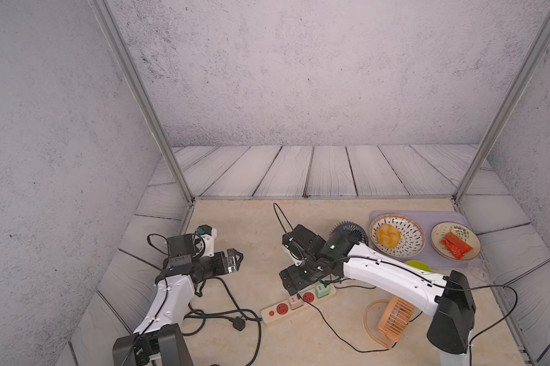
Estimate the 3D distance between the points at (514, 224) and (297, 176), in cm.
79.3
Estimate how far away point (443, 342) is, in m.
0.497
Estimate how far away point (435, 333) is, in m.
0.494
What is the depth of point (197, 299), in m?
0.940
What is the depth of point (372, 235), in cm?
106.6
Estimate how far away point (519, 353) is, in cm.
82.7
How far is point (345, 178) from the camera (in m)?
1.195
